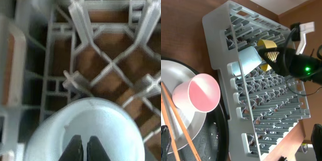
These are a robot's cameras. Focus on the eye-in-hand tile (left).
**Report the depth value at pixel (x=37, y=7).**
18.8 centimeters

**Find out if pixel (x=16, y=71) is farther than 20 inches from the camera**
nope

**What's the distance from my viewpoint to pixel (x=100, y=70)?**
21.6 centimeters

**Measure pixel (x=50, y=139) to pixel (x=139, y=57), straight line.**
13.8 centimeters

